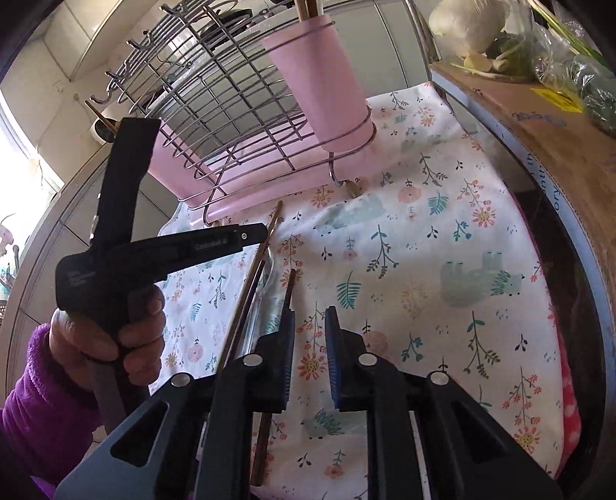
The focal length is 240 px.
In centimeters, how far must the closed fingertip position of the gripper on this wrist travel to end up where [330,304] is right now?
5.0

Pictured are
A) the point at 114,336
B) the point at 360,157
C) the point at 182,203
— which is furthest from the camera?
the point at 182,203

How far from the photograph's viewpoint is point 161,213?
0.960 m

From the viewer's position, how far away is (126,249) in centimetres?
9.1

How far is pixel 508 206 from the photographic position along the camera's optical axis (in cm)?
13.3

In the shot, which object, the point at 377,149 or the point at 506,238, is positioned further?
the point at 377,149

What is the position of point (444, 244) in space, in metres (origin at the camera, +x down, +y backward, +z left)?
(-0.007, -0.156, -0.100)

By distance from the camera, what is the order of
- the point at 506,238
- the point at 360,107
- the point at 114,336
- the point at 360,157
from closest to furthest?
the point at 114,336 → the point at 506,238 → the point at 360,107 → the point at 360,157

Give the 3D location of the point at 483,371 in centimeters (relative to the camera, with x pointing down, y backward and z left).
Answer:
(7.0, -9.9, -10.4)

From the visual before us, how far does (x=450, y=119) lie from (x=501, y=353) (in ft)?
0.834

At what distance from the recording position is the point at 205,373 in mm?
185

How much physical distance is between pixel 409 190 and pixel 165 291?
13.08 inches

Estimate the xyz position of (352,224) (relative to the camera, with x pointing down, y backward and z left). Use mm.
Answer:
(-26, -207, -38)

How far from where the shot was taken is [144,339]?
119mm

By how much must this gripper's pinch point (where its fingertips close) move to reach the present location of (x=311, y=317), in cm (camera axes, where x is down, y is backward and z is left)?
(1.2, -4.8, 0.0)

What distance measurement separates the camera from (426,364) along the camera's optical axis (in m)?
0.121

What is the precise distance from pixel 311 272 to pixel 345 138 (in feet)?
0.401

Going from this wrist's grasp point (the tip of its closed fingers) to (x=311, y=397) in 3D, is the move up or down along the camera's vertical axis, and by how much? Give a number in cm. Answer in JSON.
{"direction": "down", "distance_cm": 6.1}

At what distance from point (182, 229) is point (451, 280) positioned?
0.373 m

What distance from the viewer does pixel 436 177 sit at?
193 mm

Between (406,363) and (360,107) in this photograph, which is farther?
(360,107)

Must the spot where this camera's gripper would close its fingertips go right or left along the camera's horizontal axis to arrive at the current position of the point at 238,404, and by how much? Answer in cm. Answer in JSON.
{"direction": "left", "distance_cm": 2.1}

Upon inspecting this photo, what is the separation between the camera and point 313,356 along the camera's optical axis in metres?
0.158

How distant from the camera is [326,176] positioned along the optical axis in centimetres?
21.4

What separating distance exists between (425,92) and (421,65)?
0.700 metres

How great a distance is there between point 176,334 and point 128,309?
13.9cm
